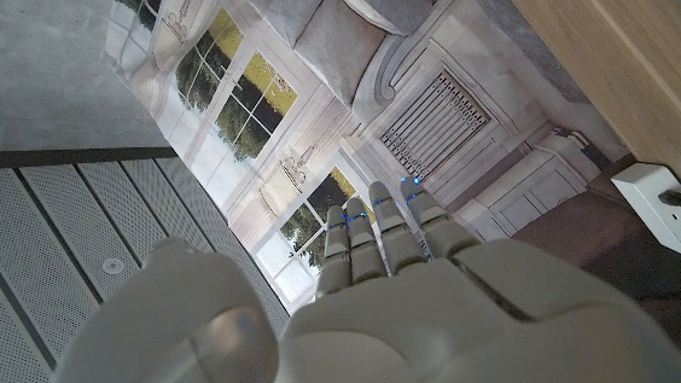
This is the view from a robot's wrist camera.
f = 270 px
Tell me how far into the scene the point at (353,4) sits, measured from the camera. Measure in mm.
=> ~628 mm
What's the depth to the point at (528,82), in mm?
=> ~558 mm
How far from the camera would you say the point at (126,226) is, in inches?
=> ~51.8 in
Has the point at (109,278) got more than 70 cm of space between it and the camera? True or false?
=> true
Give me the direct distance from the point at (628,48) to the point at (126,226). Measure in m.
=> ~1.779 m
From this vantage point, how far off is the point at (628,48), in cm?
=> ~38.3 cm
